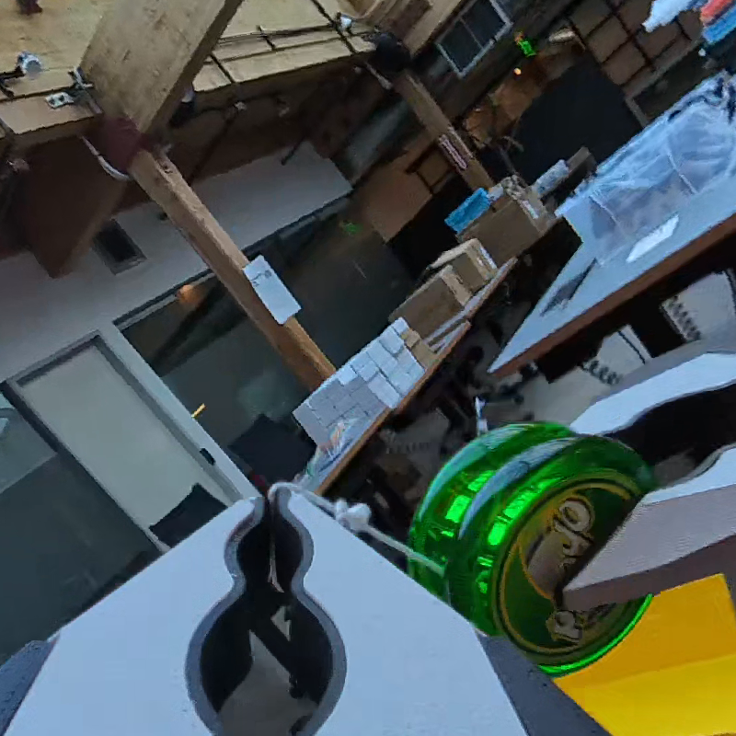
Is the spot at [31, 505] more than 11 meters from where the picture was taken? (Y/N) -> N
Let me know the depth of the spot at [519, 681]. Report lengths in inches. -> roughly 3.3 inches
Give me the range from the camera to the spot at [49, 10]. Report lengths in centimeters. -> roughly 532.8 centimeters
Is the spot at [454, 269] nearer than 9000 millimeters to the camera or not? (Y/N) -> Y
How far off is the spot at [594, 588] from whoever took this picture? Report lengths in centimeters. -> roughly 15.3 centimeters
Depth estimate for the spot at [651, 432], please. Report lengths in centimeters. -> roughly 20.8 centimeters
